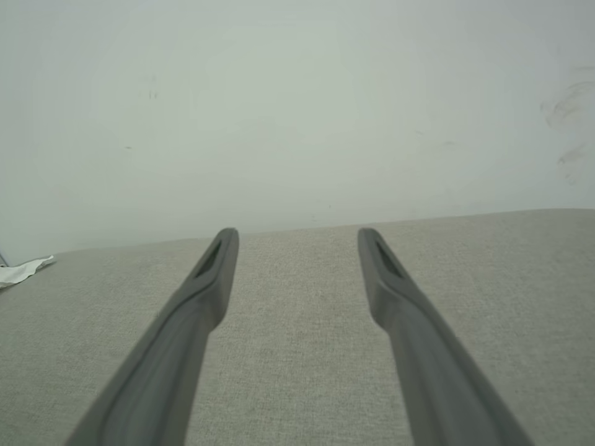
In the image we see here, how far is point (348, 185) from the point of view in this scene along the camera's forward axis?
61.6cm

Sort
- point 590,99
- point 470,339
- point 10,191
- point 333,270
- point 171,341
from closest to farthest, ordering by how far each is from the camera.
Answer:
point 171,341, point 470,339, point 333,270, point 590,99, point 10,191

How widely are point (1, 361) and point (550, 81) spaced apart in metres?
0.857

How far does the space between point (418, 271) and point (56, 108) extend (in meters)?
0.794

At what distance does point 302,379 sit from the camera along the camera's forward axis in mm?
243

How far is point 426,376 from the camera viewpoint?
0.061m

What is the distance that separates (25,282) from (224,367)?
47.3 centimetres

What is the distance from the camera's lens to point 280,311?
31.4 centimetres

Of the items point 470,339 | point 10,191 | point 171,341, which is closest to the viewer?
point 171,341

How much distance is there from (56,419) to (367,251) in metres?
0.320

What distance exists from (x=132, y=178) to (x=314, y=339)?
61.0 cm

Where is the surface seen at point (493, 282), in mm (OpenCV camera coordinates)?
(197, 60, 302)

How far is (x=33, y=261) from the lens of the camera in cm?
54.5

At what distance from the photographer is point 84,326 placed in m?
0.349

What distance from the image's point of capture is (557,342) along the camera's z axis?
0.233m

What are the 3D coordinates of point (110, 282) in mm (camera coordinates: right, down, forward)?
(-274, 86, 436)

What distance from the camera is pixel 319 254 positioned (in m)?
0.402

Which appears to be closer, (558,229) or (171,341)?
(171,341)

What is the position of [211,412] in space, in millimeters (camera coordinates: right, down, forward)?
(-67, 147, 232)

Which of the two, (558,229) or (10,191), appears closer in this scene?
(558,229)

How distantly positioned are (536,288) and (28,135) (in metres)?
0.990

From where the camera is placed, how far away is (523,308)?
0.880 ft

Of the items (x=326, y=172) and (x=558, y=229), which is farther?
(x=326, y=172)
